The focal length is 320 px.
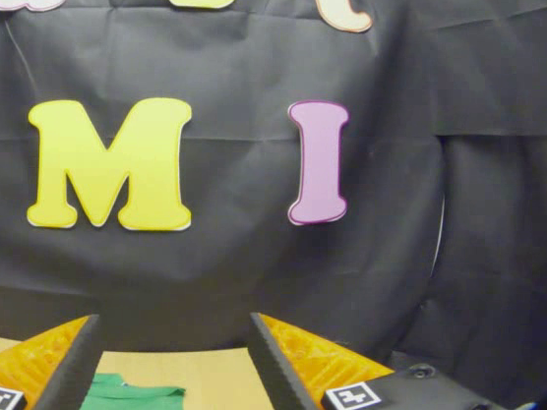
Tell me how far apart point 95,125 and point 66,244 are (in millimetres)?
293

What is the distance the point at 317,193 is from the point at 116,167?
0.435m

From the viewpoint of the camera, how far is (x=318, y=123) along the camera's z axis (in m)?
0.707

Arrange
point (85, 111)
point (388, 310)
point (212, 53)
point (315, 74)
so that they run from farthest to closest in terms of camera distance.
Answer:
point (388, 310) > point (315, 74) > point (212, 53) > point (85, 111)

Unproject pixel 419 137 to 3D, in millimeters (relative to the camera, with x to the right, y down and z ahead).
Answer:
(423, -196, 801)

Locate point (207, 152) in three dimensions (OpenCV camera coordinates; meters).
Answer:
(-0.134, -0.121, 0.629)

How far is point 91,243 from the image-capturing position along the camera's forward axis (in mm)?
554

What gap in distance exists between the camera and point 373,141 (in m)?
0.762

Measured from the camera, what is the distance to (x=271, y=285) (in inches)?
27.58

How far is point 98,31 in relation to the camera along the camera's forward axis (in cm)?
55.0

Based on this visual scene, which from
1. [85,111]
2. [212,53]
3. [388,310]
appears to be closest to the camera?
[85,111]

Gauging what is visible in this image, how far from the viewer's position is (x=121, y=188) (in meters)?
0.576

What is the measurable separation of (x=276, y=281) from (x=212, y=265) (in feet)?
0.523

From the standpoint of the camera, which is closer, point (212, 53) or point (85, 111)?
point (85, 111)

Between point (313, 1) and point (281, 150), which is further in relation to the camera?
point (313, 1)

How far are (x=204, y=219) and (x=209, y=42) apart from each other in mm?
469

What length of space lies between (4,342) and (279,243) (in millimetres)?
712

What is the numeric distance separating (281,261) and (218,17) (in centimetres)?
68.5

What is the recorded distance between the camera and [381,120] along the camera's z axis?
76.8 centimetres

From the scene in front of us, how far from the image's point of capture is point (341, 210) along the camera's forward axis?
731 millimetres

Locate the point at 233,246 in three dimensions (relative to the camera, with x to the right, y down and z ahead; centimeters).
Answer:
(-8.0, 9.7, 64.9)

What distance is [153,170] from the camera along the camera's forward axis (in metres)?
0.592
